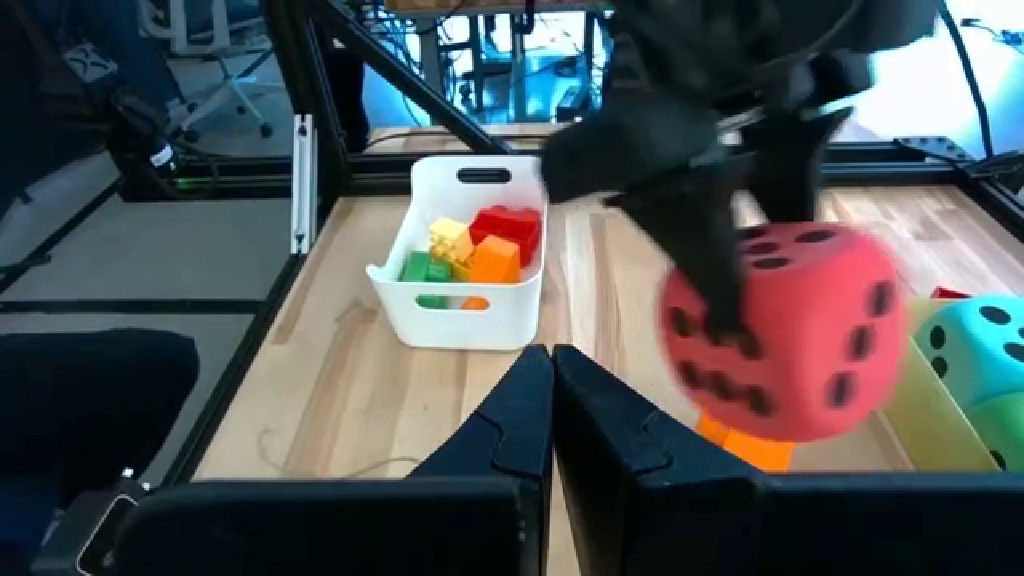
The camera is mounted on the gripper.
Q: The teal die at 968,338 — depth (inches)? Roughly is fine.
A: about 13 inches
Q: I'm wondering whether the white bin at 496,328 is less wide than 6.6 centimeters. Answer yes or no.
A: no
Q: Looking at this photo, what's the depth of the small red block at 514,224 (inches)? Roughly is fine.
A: about 20 inches
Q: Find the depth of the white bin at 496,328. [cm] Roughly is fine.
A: about 42 centimeters
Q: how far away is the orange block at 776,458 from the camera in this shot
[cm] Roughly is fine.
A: about 32 centimeters
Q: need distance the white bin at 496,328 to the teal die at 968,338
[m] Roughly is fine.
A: about 0.32 meters
